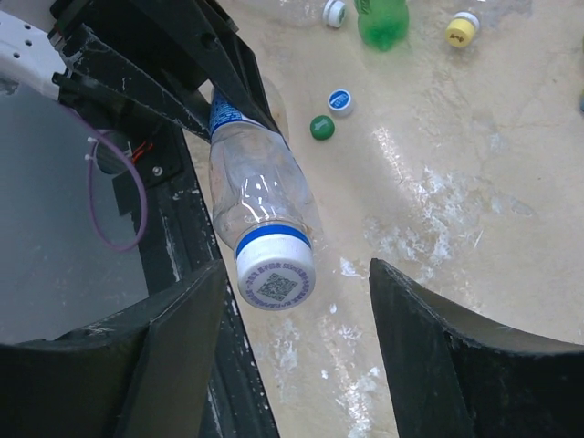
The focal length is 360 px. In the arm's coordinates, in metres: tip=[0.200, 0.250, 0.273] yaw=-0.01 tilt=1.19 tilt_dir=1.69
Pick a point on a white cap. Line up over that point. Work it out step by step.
White cap: at (276, 280)
Spot straight below the gripper: (295, 267)
Error right in the picture ~ -0.002 m
Error up in the picture ~ -0.007 m
Picture right, in the arm's axes = (cos(yaw), sin(yaw)) = (cos(-0.01), sin(-0.01)) = (1.000, -0.010)
Picture up, in the arm's axes = (-sin(yaw), cos(yaw)) = (0.010, 1.000)
Move = error right * picture right + error up * picture up = -0.002 * (1.000, -0.010) + (-0.007) * (0.010, 1.000) = (-0.002, -0.007) m
Goal = tip + move = (0.200, 0.250) + (-0.002, -0.007) = (0.198, 0.243) m
Length of the move = sqrt((-0.002)**2 + (-0.007)**2) = 0.007 m
Lined up before moving (within 0.02 m)? 0.007 < 0.02, so yes
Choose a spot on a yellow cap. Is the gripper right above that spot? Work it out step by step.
Yellow cap: at (464, 30)
Spot straight below the gripper: (295, 267)
Error right in the picture ~ 0.123 m
Error up in the picture ~ 0.284 m
Picture right, in the arm's axes = (cos(yaw), sin(yaw)) = (cos(-0.01), sin(-0.01)) = (1.000, -0.010)
Picture up, in the arm's axes = (-sin(yaw), cos(yaw)) = (0.010, 1.000)
Move = error right * picture right + error up * picture up = 0.123 * (1.000, -0.010) + 0.284 * (0.010, 1.000) = (0.126, 0.283) m
Goal = tip + move = (0.200, 0.250) + (0.126, 0.283) = (0.326, 0.533) m
Length of the move = sqrt(0.126**2 + 0.283**2) = 0.310 m
Lined up (within 0.02 m)? 0.310 >= 0.02, so no
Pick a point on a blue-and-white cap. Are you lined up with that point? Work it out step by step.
Blue-and-white cap: at (339, 101)
Spot straight below the gripper: (295, 267)
Error right in the picture ~ -0.020 m, after correcting for the viewing angle (in raw pixels, the point is right of the landing spot)
Error up in the picture ~ 0.246 m
Picture right, in the arm's axes = (cos(yaw), sin(yaw)) = (cos(-0.01), sin(-0.01)) = (1.000, -0.010)
Picture up, in the arm's axes = (-sin(yaw), cos(yaw)) = (0.010, 1.000)
Move = error right * picture right + error up * picture up = -0.020 * (1.000, -0.010) + 0.246 * (0.010, 1.000) = (-0.018, 0.246) m
Goal = tip + move = (0.200, 0.250) + (-0.018, 0.246) = (0.182, 0.496) m
Length of the move = sqrt((-0.018)**2 + 0.246**2) = 0.247 m
Lined up (within 0.02 m)? 0.247 >= 0.02, so no
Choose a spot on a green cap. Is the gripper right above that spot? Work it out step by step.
Green cap: at (319, 126)
Spot straight below the gripper: (295, 267)
Error right in the picture ~ -0.047 m, after correcting for the viewing angle (in raw pixels, the point is right of the landing spot)
Error up in the picture ~ 0.217 m
Picture right, in the arm's axes = (cos(yaw), sin(yaw)) = (cos(-0.01), sin(-0.01)) = (1.000, -0.010)
Picture up, in the arm's axes = (-sin(yaw), cos(yaw)) = (0.010, 1.000)
Move = error right * picture right + error up * picture up = -0.047 * (1.000, -0.010) + 0.217 * (0.010, 1.000) = (-0.045, 0.217) m
Goal = tip + move = (0.200, 0.250) + (-0.045, 0.217) = (0.155, 0.467) m
Length of the move = sqrt((-0.045)**2 + 0.217**2) = 0.222 m
Lined up (within 0.02 m)? 0.222 >= 0.02, so no
